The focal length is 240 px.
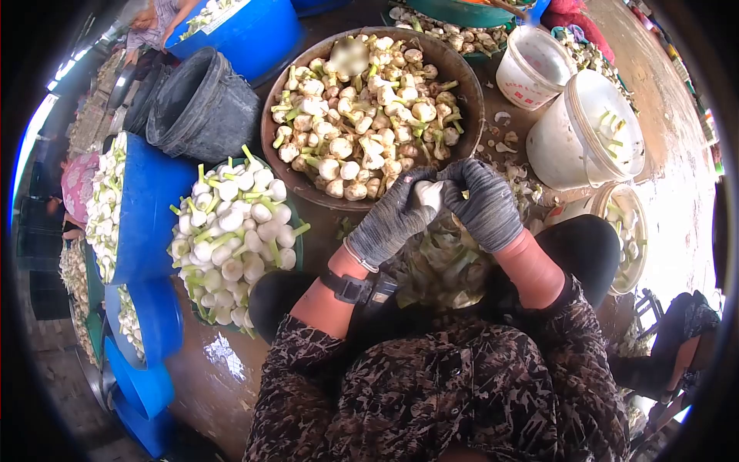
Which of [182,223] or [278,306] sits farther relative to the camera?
[182,223]

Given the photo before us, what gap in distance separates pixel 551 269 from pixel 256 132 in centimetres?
87.3

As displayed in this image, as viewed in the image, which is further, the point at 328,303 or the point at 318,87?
the point at 318,87

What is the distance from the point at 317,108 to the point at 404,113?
9.53 inches

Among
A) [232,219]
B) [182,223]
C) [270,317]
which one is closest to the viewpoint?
[270,317]

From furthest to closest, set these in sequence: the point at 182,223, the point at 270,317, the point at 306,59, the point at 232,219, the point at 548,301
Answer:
the point at 306,59
the point at 182,223
the point at 232,219
the point at 270,317
the point at 548,301

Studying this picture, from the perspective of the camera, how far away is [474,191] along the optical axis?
263 millimetres

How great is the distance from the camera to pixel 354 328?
332 mm

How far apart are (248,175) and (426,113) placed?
511 millimetres

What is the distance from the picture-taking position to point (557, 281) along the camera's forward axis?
0.796 ft

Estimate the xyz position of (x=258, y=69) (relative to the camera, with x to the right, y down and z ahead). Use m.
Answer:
(-0.512, -0.755, 0.784)

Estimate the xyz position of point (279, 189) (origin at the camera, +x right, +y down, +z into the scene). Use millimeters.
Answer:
(-234, -117, 569)

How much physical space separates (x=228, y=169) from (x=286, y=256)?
12.21 inches

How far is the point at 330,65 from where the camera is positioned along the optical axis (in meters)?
0.587

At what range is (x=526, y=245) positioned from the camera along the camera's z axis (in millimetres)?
259

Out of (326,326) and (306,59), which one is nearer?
(326,326)

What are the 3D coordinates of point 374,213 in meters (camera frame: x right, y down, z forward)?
(0.004, -0.027, 0.295)

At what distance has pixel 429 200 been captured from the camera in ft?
0.960

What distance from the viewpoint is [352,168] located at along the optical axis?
1.891 ft

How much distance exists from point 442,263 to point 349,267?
1.123ft

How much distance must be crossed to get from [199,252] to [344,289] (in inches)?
16.84

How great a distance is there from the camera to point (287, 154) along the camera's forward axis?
61.2cm

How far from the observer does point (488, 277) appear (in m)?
0.543
